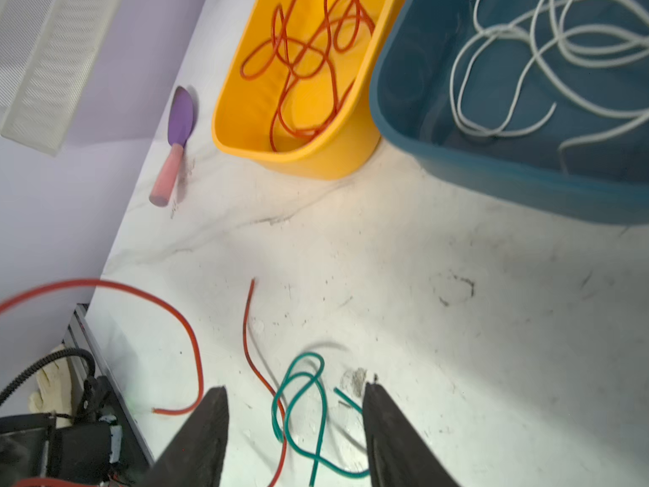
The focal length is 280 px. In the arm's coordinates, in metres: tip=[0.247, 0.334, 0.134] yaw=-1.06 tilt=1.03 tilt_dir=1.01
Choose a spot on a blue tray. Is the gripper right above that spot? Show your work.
Blue tray: pixel (607, 200)
Spot straight below the gripper: (404, 380)
Error right in the picture ≈ 0.099 m
Error up in the picture ≈ 0.059 m
Picture right, in the arm's axes = (cos(yaw), sin(yaw)) = (cos(-1.06), sin(-1.06)) = (0.489, -0.872)
Picture up, in the arm's axes = (-sin(yaw), cos(yaw)) = (0.872, 0.489)
Move = error right × picture right + error up × picture up = 0.099 × (0.489, -0.872) + 0.059 × (0.872, 0.489) = (0.100, -0.057) m
Goal = tip + move = (0.247, 0.334) + (0.100, -0.057) = (0.347, 0.277) m
Distance to move = √(0.100² + (-0.057)²) = 0.115 m
Lined up (within 0.02 m)? 0.115 ≥ 0.02, so no
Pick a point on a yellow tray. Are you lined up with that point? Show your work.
Yellow tray: pixel (332, 156)
Spot straight below the gripper: (404, 380)
Error right in the picture ≈ -0.014 m
Error up in the picture ≈ 0.137 m
Picture right, in the arm's axes = (cos(yaw), sin(yaw)) = (cos(-1.06), sin(-1.06)) = (0.489, -0.872)
Picture up, in the arm's axes = (-sin(yaw), cos(yaw)) = (0.872, 0.489)
Move = error right × picture right + error up × picture up = -0.014 × (0.489, -0.872) + 0.137 × (0.872, 0.489) = (0.113, 0.079) m
Goal = tip + move = (0.247, 0.334) + (0.113, 0.079) = (0.360, 0.413) m
Distance to move = √(0.113² + 0.079²) = 0.138 m
Lined up (within 0.02 m)? 0.138 ≥ 0.02, so no
